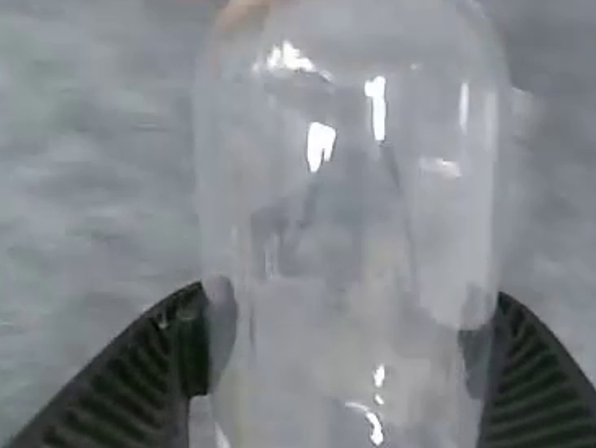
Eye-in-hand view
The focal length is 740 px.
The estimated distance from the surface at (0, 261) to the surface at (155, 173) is 0.056 m.
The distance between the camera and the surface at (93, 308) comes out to 0.248 m.
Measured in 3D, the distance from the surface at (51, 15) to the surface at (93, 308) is 0.094 m.
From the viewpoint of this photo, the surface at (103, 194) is 0.240 m away.
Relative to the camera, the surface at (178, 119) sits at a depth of 0.238 m.
